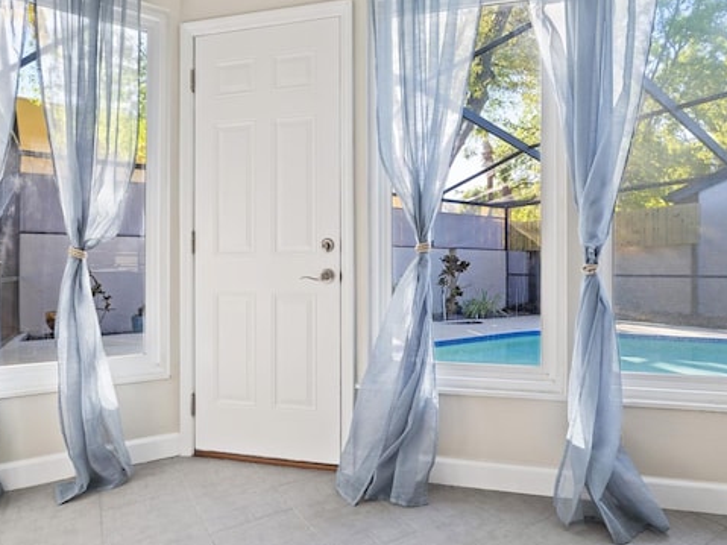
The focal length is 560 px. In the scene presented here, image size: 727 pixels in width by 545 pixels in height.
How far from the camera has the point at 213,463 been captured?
2789mm

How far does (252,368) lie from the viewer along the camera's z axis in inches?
111

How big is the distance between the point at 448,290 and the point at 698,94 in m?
1.34

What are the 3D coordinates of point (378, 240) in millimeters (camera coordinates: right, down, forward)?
(75, -150, 2618)

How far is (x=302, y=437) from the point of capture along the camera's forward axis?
2.72m

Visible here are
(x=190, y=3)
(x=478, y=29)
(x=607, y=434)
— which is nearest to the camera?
(x=607, y=434)

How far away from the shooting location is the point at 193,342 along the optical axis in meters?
2.92

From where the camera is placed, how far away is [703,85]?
221cm

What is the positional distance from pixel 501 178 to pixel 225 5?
1.65 metres

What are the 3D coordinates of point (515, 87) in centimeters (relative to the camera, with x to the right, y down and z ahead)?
(69, -84, 247)

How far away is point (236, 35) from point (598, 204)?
1943mm

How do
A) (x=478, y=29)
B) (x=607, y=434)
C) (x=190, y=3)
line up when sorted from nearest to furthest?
1. (x=607, y=434)
2. (x=478, y=29)
3. (x=190, y=3)

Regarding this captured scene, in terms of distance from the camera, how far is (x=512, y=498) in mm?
2304

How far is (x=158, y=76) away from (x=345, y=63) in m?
0.98

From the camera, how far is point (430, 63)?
7.77ft

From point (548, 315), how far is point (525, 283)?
174 millimetres

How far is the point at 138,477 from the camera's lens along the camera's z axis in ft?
8.62

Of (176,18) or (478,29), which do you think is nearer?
(478,29)

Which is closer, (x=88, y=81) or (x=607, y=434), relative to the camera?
(x=607, y=434)

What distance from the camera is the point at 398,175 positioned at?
243cm

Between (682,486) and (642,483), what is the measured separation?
26 centimetres

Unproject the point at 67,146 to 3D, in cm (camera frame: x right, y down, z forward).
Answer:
(-130, -56, 255)

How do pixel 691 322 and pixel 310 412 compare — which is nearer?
pixel 691 322
